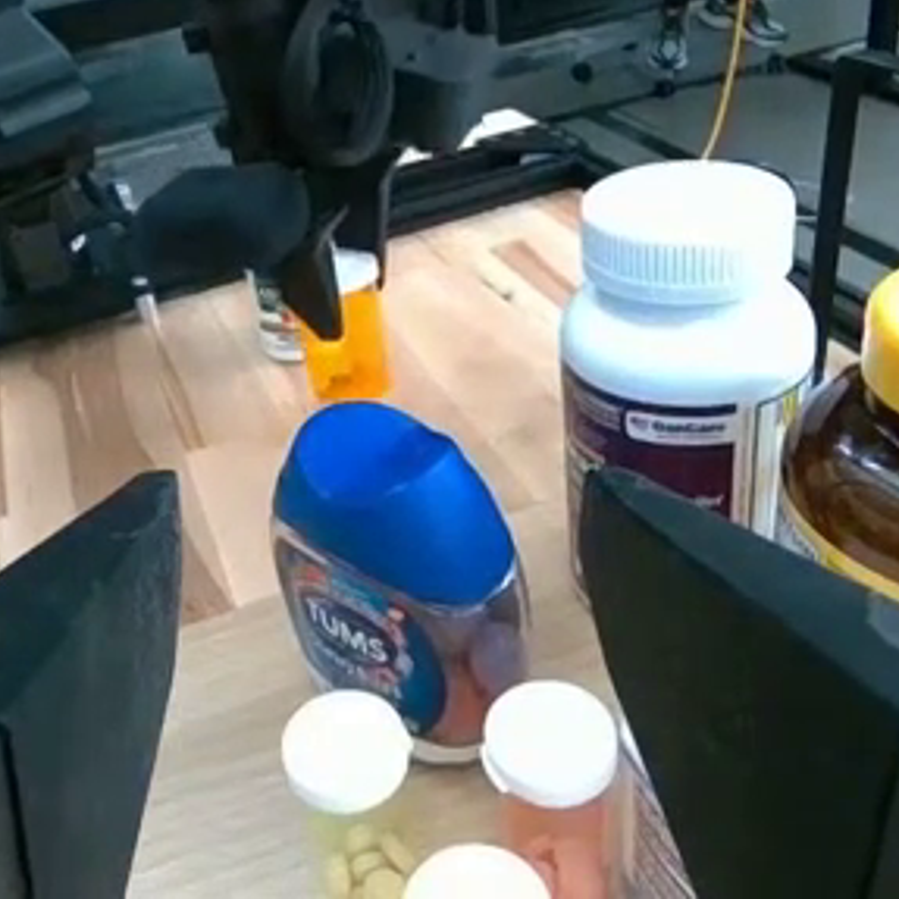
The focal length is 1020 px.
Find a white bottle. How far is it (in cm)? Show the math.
Location: (690, 333)
Edge pixels: (561, 340), (811, 353)
Apparent span = √((811 - 561)² + (353 - 340)²) = 250 px
Real span ≈ 5.9 cm
Depth = focal length × real span / apparent span = 1020 × 5.9 / 250 = 24.1 cm
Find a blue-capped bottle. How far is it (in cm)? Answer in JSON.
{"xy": [396, 556], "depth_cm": 23.1}
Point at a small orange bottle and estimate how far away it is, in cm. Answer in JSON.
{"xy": [339, 361], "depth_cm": 47.9}
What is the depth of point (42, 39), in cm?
55.8
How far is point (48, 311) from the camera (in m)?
0.61
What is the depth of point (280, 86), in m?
0.36
